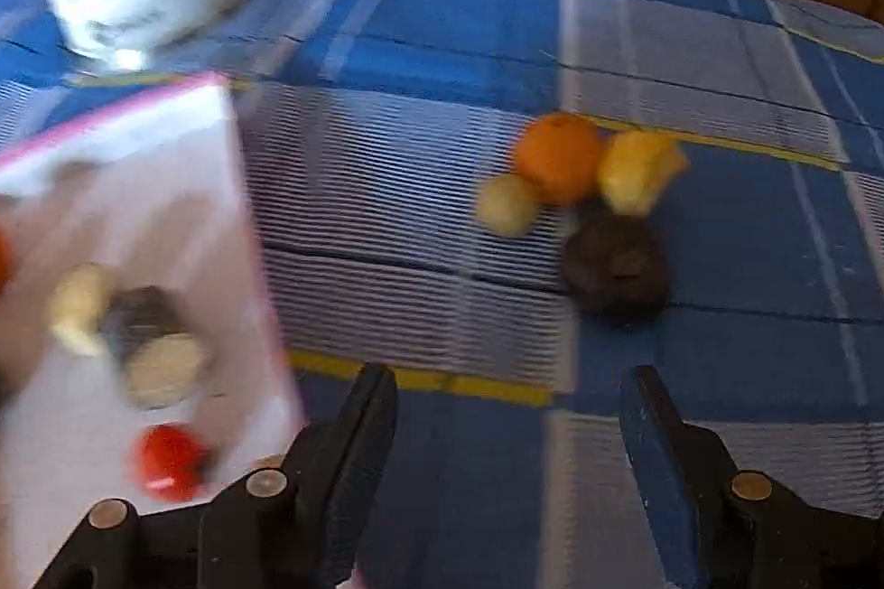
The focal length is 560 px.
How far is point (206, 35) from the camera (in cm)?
32.1
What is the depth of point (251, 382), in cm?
17.6
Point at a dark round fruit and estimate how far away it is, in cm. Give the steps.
Location: (615, 267)
Edge pixels: (562, 245), (670, 287)
Apparent size = √((670 - 562)² + (287 - 245)²) = 116 px
Actual size ≈ 4.4 cm
Depth = focal length · actual size / apparent size = 560 · 4.4 / 116 = 21.2 cm
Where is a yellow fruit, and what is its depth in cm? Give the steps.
Location: (637, 168)
Edge pixels: (608, 146), (665, 191)
Apparent size = √((665 - 608)² + (191 - 146)²) = 73 px
Actual size ≈ 3.0 cm
Depth = focal length · actual size / apparent size = 560 · 3.0 / 73 = 23.0 cm
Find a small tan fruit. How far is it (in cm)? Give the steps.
Location: (508, 202)
Edge pixels: (481, 187), (534, 224)
Apparent size = √((534 - 481)² + (224 - 187)²) = 65 px
Actual size ≈ 2.6 cm
Depth = focal length · actual size / apparent size = 560 · 2.6 / 65 = 22.4 cm
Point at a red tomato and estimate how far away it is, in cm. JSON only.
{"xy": [172, 460], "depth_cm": 13.5}
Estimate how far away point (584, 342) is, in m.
0.20
